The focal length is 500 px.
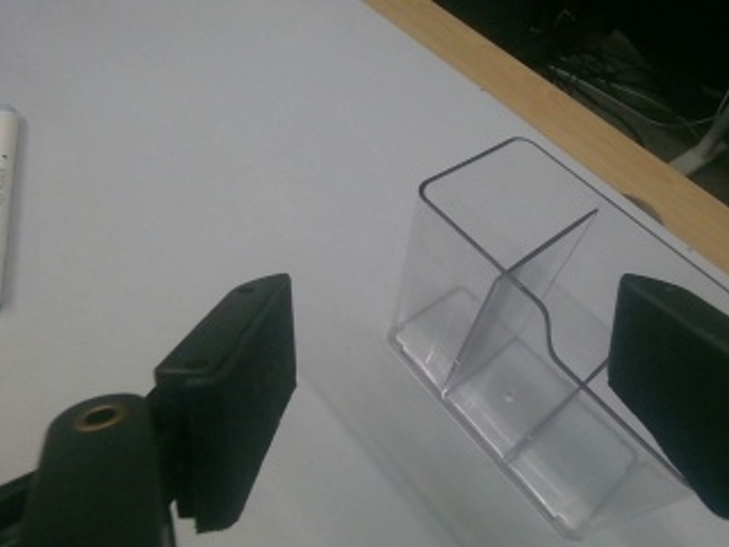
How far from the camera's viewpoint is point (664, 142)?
5.240 feet

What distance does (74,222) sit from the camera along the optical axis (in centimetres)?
27.6

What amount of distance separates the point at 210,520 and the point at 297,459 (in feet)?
0.49

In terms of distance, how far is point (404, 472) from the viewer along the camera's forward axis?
0.693ft

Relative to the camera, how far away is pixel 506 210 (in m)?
0.21

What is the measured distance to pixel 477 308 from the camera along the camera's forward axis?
17.5 centimetres

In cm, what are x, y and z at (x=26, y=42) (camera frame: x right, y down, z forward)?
(-24.1, -16.6, 37.0)

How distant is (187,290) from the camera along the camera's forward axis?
257 mm

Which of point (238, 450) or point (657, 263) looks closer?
point (238, 450)

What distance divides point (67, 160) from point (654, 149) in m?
1.72

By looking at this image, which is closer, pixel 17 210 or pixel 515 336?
pixel 515 336

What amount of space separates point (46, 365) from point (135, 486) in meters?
0.21

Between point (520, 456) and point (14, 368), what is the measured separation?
0.22m

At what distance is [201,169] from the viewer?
30.9 cm

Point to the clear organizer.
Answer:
(531, 343)

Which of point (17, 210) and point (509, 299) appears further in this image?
point (17, 210)

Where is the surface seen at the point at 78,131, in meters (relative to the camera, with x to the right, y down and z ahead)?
(-0.177, -0.089, 0.319)

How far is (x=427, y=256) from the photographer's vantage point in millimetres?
184
